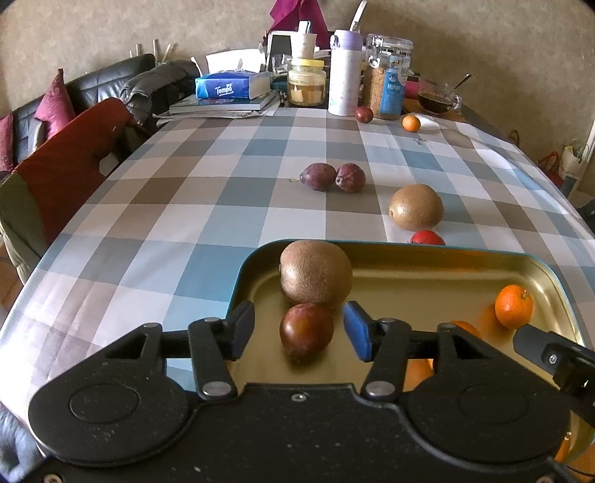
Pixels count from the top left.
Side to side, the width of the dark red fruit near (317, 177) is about 3.6 cm.
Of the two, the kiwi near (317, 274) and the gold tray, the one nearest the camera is the kiwi.
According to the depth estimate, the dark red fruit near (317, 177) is 31.5 cm from the camera.
